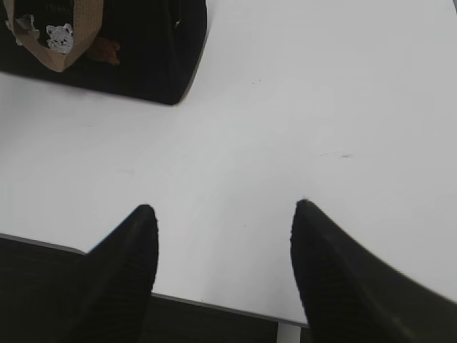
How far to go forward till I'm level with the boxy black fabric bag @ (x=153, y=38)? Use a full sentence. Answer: Moving straight along its axis, the tool tip reaches the level of the boxy black fabric bag @ (x=153, y=38) after 27.0 centimeters.
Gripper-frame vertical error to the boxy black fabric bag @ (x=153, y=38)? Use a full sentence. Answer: The up/down move of the end effector in its own frame that lines it up with the boxy black fabric bag @ (x=153, y=38) is 3.7 centimeters up.
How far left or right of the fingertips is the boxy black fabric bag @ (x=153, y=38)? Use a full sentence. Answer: The side offset from the fingertips to the boxy black fabric bag @ (x=153, y=38) works out to 6.8 centimeters to the left.
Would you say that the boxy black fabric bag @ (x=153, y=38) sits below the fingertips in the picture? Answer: No.
